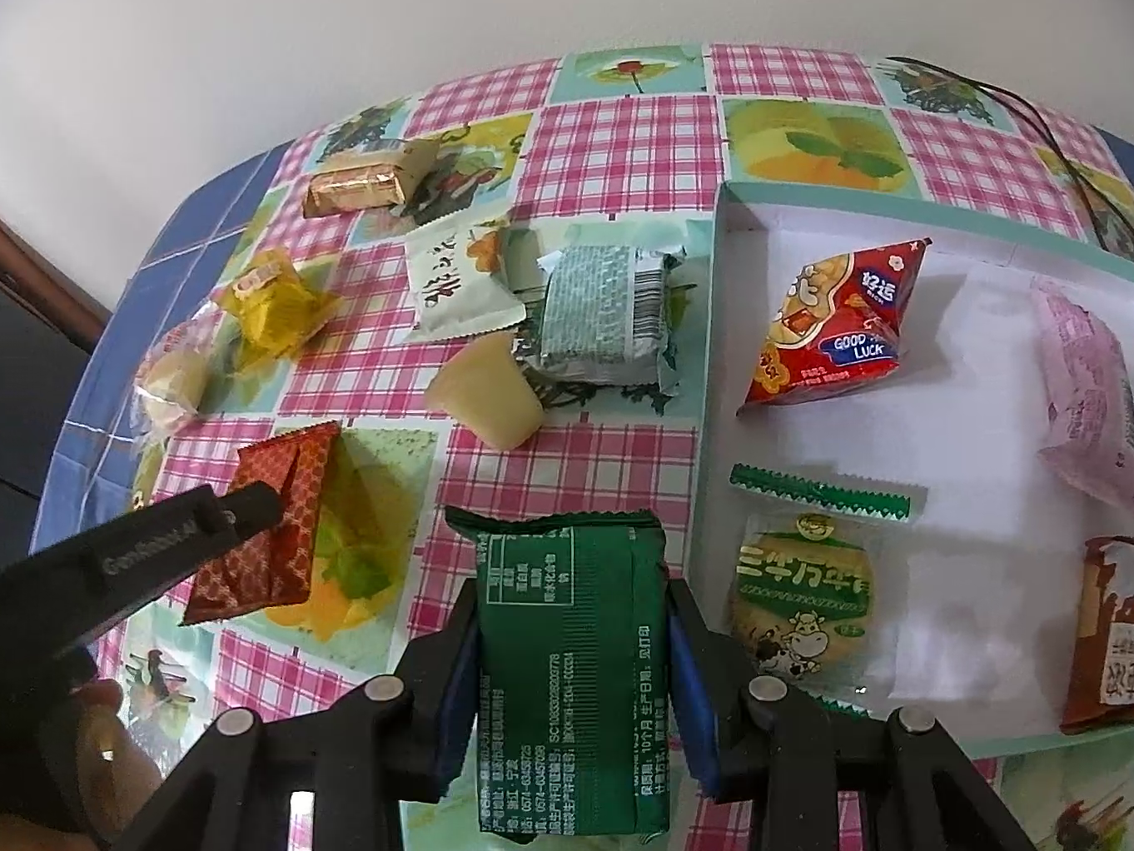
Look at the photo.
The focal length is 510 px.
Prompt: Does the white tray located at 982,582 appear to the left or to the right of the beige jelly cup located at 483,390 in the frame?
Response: right

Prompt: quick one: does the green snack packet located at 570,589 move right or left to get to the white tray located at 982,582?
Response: right

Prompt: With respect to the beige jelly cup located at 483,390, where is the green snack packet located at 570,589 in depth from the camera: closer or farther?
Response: closer

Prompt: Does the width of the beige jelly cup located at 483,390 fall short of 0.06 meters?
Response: yep

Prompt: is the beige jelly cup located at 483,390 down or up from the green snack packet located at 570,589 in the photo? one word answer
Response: up

